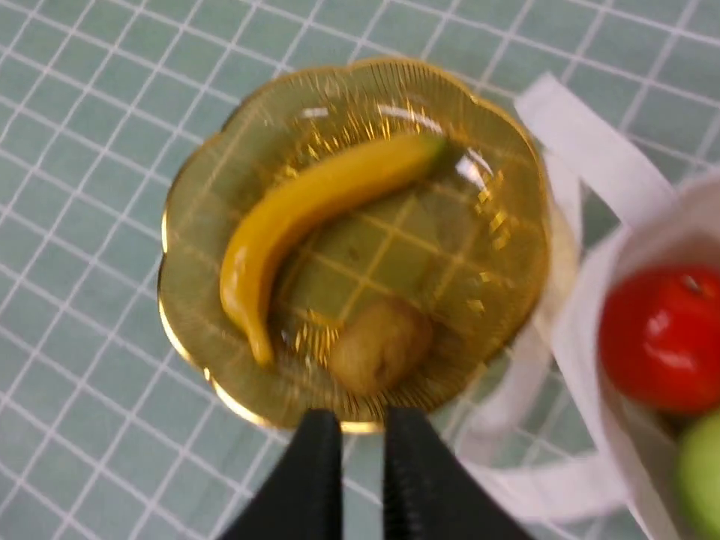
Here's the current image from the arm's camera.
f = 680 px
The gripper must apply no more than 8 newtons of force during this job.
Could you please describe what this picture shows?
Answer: Seen from above, an amber glass bowl holding a banana and a brown roundish item sits on a green tiled surface, next to a white container with a red item and a green item, with dark gripper tips at the bottom edge.
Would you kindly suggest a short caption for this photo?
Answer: Fruit and bowl on green tiles
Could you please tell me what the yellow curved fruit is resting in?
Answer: It is resting in the amber-coloured glass bowl, beside a brown roundish item.
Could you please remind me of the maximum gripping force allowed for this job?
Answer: The maximum gripping force allowed is 8 newtons.
Distance from camera to the dish located at x=518, y=247 minus distance to point x=602, y=274: what is it? (Unit: inches) Just the number.
Answer: 3.2
